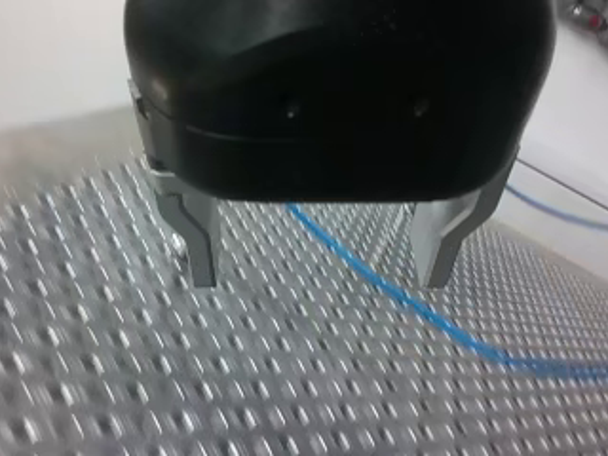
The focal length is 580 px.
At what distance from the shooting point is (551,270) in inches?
25.98

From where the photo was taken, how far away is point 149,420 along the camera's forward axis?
0.675ft

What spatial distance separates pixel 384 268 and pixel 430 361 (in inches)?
4.07

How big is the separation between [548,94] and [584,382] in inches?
41.41

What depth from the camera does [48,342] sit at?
0.700ft

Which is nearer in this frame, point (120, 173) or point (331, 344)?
point (331, 344)

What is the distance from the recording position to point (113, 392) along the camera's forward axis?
0.21 metres

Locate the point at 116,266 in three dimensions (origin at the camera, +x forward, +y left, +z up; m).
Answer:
(0.274, 0.090, -0.019)

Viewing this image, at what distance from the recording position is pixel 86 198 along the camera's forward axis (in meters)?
0.31

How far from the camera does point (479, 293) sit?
0.49 meters

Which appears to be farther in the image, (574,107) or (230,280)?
(574,107)

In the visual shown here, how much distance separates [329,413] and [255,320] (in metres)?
0.06

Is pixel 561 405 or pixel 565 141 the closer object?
pixel 561 405

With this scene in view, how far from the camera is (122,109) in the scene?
1.486 ft

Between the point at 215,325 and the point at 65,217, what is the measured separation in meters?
0.10

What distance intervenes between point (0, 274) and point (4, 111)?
4.388 feet

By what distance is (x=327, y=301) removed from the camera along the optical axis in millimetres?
349

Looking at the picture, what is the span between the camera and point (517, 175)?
1161mm

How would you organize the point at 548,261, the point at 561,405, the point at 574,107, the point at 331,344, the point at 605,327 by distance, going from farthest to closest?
the point at 574,107 > the point at 548,261 > the point at 605,327 > the point at 561,405 > the point at 331,344

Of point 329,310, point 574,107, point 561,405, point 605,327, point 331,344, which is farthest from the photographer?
point 574,107

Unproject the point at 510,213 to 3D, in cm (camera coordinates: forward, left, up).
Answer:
(118.3, -41.2, 2.8)

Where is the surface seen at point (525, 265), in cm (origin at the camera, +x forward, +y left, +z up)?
(62.9, -23.6, -4.0)

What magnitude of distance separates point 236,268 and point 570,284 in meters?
0.46
